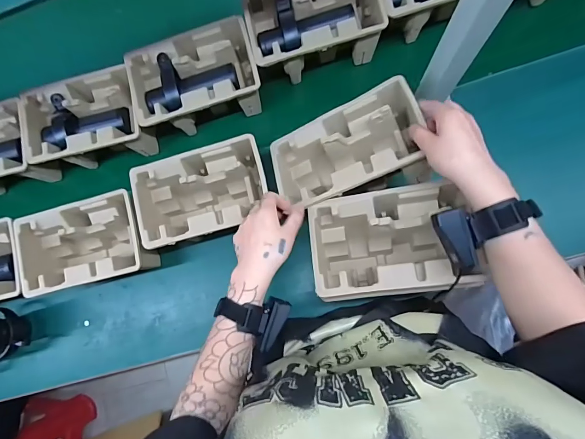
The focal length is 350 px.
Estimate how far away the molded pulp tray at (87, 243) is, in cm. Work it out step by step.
Edges: (21, 288), (159, 254)
True span ≈ 26.5 cm
Span in pixels = √((159 - 21)² + (288 - 254)²) = 142 px
Depth = focal length · true span / span in pixels = 350 · 26.5 / 142 = 65.3 cm
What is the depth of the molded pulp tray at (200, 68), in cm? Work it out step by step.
Edges: (135, 102), (255, 62)
True span ≈ 23.7 cm
Span in pixels = √((255 - 135)² + (102 - 62)²) = 126 px
Depth = focal length · true span / span in pixels = 350 · 23.7 / 126 = 65.8 cm
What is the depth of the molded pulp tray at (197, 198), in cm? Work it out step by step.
Edges: (135, 211), (264, 173)
True span ≈ 24.2 cm
Span in pixels = √((264 - 135)² + (211 - 173)²) = 134 px
Depth = focal length · true span / span in pixels = 350 · 24.2 / 134 = 63.2 cm
